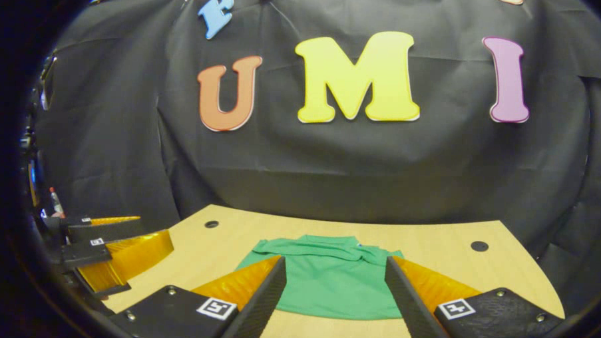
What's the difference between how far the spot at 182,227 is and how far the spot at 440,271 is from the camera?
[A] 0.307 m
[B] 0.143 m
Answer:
A
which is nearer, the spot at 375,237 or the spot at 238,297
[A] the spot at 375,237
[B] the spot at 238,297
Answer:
B
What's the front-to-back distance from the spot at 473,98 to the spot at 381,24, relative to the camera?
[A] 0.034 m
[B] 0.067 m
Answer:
B
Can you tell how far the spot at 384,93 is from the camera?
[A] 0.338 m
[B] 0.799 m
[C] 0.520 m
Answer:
C
